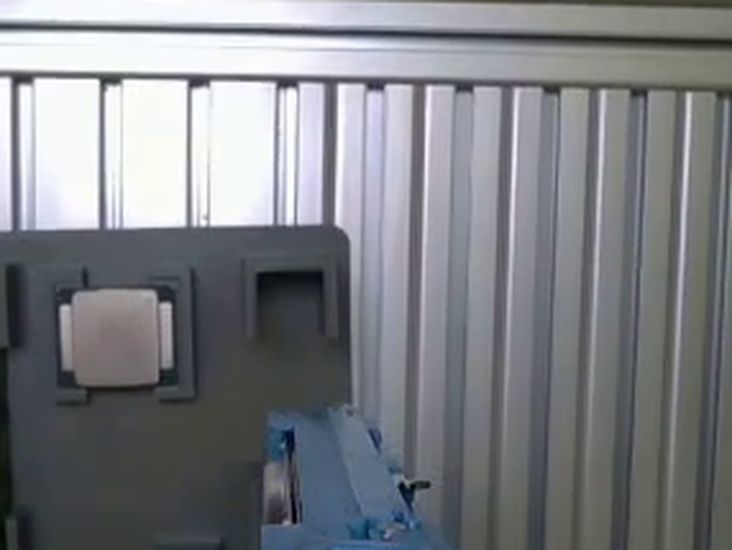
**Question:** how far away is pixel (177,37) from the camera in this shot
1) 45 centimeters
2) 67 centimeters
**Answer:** 1

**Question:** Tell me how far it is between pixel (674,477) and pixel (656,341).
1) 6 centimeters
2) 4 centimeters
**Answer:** 1

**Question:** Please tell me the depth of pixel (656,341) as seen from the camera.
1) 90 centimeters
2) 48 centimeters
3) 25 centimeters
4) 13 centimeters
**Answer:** 2

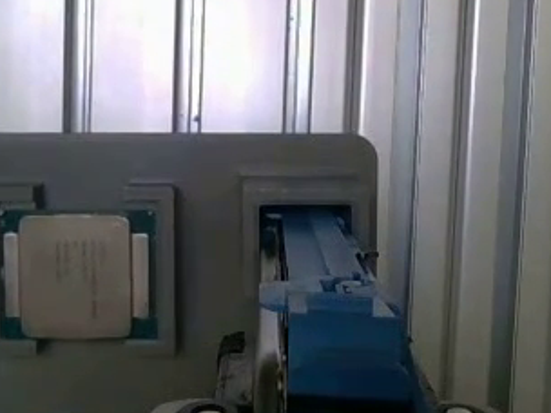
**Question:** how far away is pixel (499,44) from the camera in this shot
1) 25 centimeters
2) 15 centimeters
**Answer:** 1

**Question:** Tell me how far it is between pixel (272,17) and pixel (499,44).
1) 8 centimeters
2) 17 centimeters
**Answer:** 1

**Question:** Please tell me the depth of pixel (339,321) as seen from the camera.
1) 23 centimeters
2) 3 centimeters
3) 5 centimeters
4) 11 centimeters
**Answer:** 4

